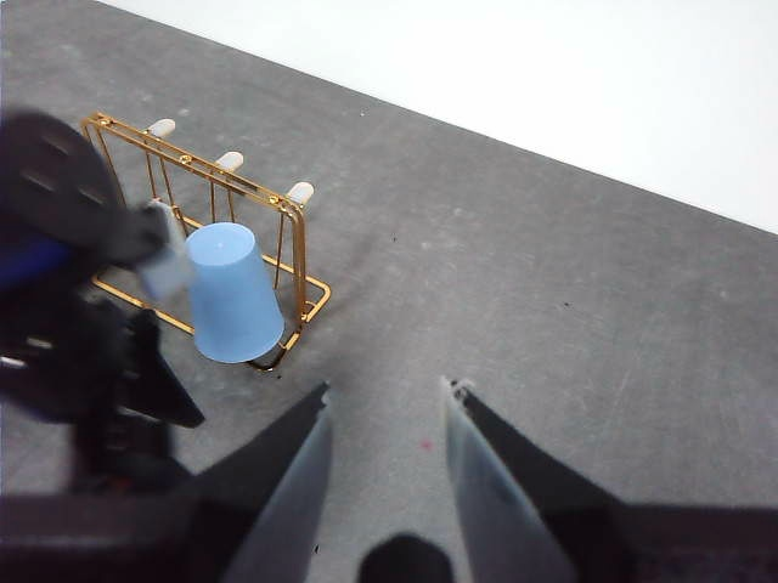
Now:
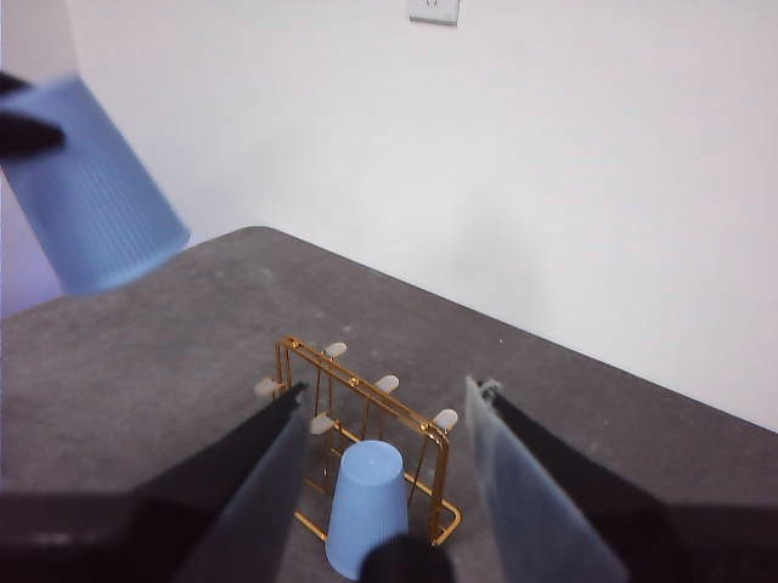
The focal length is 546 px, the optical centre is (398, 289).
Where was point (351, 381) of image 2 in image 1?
[183, 159]
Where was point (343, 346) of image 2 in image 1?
[171, 123]
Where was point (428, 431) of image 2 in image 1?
[280, 205]
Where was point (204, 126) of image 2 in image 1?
out of view
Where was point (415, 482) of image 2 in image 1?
[278, 265]
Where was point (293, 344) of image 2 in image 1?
[103, 121]
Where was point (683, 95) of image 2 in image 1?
out of view
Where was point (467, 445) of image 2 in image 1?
[332, 224]
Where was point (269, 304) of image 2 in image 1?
[79, 87]
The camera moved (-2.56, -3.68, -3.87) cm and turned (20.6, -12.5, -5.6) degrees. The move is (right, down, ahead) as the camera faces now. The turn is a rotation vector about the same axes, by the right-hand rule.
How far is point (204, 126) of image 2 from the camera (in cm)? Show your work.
Match in image 1: out of view, so can't triangulate
Depth ≈ 114.9 cm
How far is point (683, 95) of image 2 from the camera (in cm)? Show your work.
Match in image 1: out of view, so can't triangulate
Depth ≈ 67.2 cm
